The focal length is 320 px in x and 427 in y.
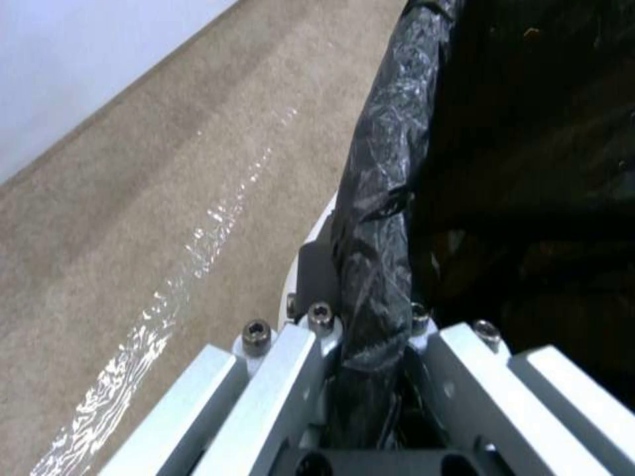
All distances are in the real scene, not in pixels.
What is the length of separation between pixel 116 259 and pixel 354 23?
756 mm

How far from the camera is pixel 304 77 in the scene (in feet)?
2.449

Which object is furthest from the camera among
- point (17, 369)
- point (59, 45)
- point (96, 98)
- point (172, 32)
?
point (172, 32)

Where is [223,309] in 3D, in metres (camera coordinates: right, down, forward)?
(-0.138, 0.080, 0.474)

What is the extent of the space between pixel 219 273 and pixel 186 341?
90mm

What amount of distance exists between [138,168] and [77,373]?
25.4cm

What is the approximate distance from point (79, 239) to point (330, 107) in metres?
0.507

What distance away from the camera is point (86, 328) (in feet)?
1.366

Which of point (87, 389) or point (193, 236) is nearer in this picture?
point (87, 389)

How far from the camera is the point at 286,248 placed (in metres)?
0.543

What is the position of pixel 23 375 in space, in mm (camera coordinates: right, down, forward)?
(-349, 123, 379)

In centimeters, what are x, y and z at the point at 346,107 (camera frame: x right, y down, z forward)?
(6.6, -22.3, 74.0)

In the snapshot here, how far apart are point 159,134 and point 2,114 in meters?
0.204

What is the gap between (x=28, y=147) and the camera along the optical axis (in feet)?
1.510

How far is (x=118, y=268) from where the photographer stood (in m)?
0.459

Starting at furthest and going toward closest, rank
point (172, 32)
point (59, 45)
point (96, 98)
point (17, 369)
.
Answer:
point (172, 32) > point (96, 98) > point (59, 45) > point (17, 369)

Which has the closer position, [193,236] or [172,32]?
[193,236]

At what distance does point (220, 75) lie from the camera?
677mm

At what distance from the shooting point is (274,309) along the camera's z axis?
493 mm

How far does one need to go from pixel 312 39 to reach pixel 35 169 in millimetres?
612

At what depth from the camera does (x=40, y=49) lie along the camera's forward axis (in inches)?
16.72

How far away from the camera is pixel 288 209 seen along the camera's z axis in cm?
57.9

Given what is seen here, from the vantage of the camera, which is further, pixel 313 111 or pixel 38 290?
pixel 313 111
